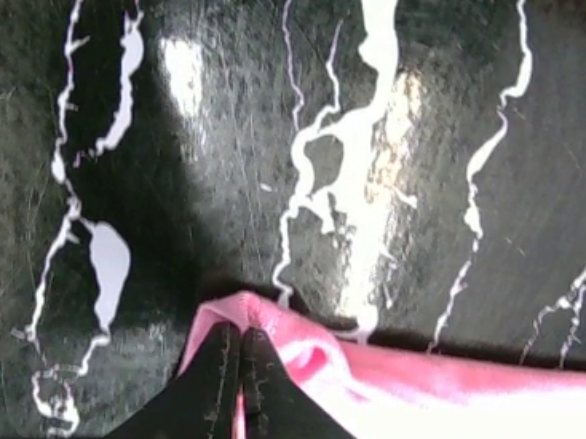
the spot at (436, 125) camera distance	14.9 centimeters
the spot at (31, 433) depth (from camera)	14.6 centimeters
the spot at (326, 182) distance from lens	14.5 centimeters
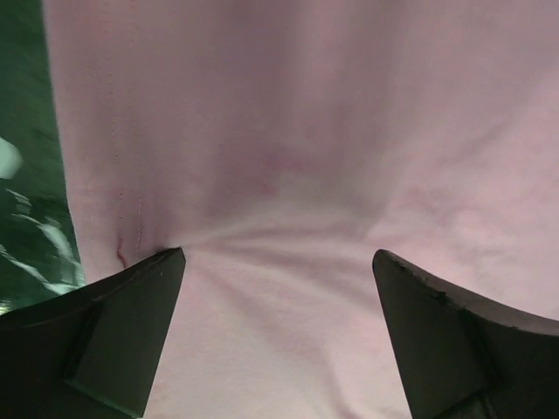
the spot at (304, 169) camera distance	13.9 centimeters
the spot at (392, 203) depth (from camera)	15.9 centimeters
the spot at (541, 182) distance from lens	16.8 centimeters
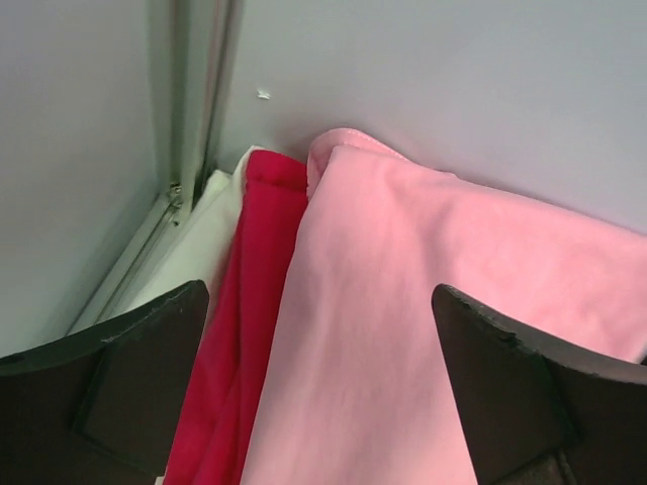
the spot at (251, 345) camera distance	18.7 centimeters
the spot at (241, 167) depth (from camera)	24.3 centimeters
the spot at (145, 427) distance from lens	10.0 centimeters
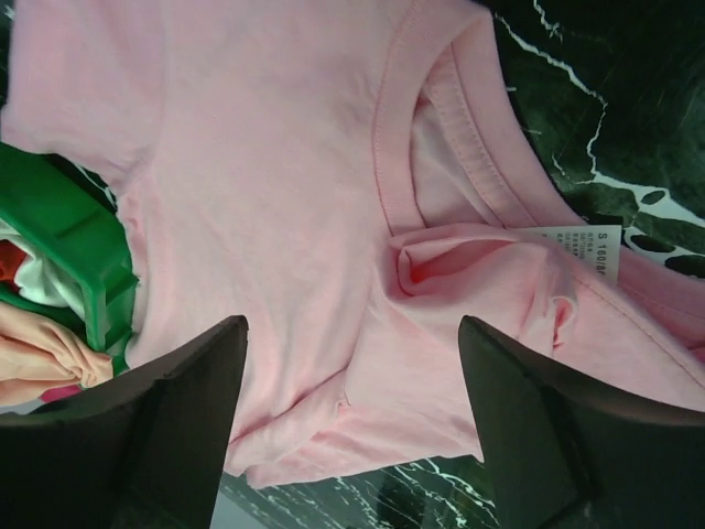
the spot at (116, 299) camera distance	37.2 centimeters
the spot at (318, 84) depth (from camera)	18.6 centimeters
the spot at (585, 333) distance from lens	18.7 centimeters
